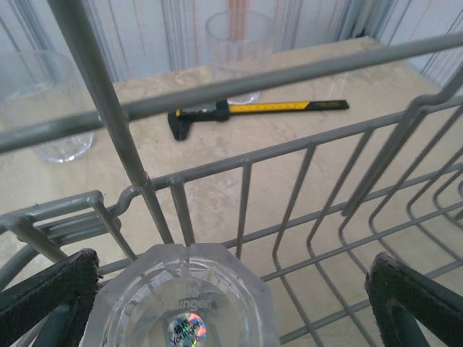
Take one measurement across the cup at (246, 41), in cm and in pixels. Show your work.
Physical size ≈ 7.9 cm
Edges: (208, 48), (274, 37)
Size in the image = √((274 - 208)² + (48 - 37)²) = 67 px
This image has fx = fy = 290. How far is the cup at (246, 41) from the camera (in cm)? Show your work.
Distance from the camera = focal length × physical size / size in the image = 290 × 7.9 / 67 = 34.2 cm
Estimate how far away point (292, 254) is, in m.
0.255
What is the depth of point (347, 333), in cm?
21.4
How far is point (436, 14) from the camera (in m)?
0.430
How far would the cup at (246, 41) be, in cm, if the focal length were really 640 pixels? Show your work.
Distance from the camera = focal length × physical size / size in the image = 640 × 7.9 / 67 = 75.5 cm
